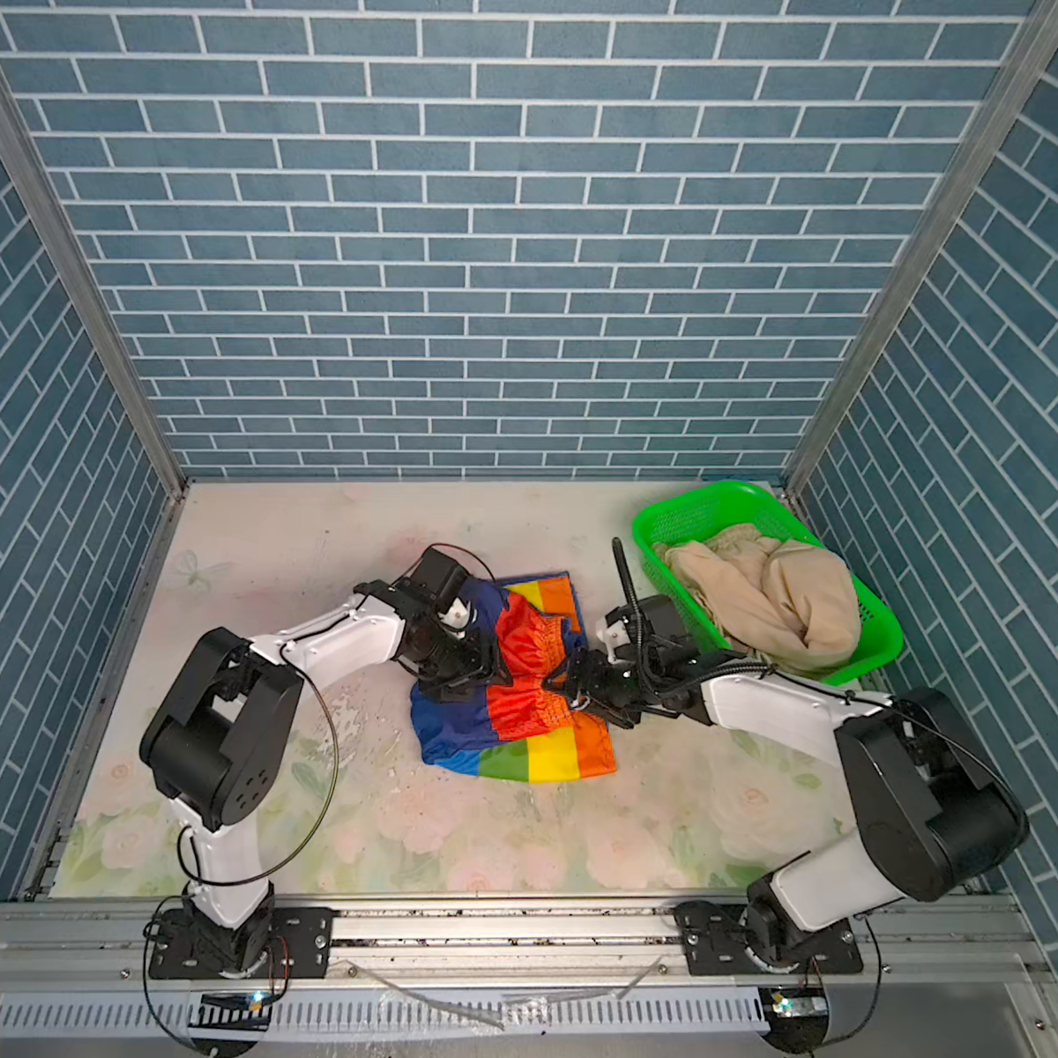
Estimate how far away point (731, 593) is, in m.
1.003
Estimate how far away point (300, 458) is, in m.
1.248
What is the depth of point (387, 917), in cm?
78.3
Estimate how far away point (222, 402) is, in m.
1.140
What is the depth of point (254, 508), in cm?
122.5
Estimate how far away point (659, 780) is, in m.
0.882
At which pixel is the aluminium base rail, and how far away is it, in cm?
(1011, 945), 76.9 cm
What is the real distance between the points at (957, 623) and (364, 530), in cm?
89.7
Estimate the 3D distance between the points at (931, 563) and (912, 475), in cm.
13.7
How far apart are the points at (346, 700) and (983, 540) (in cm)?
87.4
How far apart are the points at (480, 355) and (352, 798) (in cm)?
70.1
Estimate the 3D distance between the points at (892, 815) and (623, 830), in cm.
44.0
